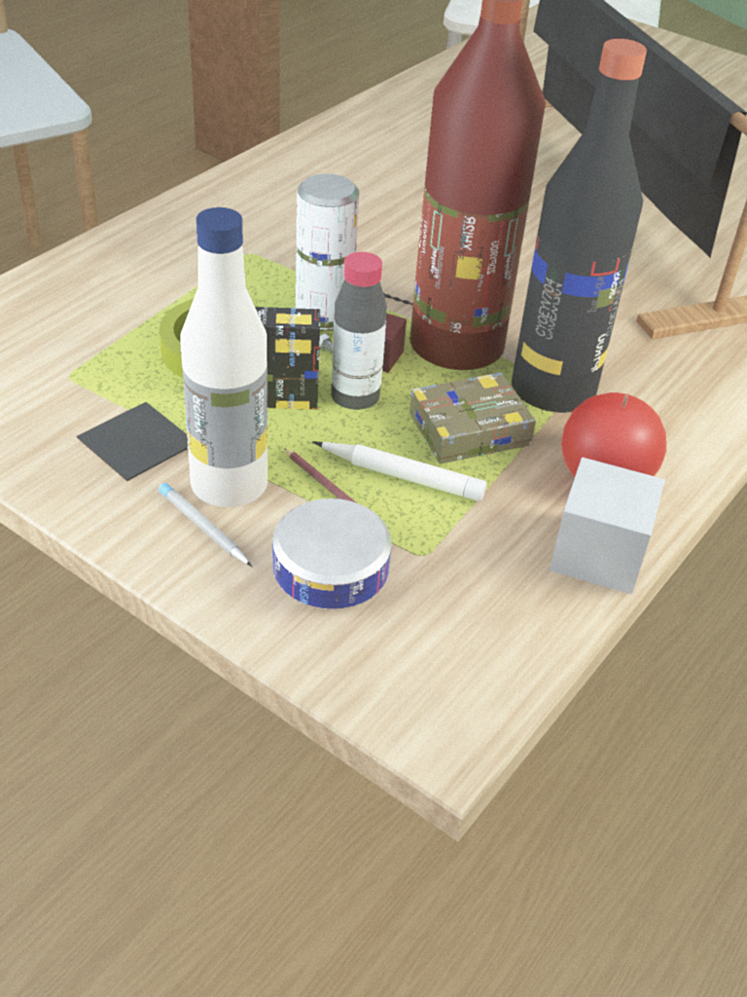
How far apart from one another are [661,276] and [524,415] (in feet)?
1.045

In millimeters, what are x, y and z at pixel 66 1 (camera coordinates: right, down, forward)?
(-932, -1508, 3485)

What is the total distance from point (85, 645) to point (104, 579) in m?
0.923

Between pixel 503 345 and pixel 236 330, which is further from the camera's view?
pixel 503 345

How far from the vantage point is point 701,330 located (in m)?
1.093

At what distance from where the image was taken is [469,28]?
93.02 inches

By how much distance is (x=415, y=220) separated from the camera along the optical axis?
1211 mm

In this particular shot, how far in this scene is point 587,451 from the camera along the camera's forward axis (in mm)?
876

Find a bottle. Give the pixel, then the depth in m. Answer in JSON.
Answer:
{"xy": [583, 246], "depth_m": 0.878}

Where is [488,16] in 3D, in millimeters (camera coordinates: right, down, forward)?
(85, -354, 842)

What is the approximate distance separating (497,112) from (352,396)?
0.835 feet

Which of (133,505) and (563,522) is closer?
(563,522)

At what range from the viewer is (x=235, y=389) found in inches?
31.68

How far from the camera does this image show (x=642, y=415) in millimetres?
877

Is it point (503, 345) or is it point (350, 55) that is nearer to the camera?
point (503, 345)

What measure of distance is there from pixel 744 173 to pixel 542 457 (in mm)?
591

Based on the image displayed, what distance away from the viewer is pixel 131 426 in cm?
93.9

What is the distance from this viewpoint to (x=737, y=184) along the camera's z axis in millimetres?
1311

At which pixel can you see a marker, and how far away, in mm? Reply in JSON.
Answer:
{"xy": [409, 469], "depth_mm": 903}
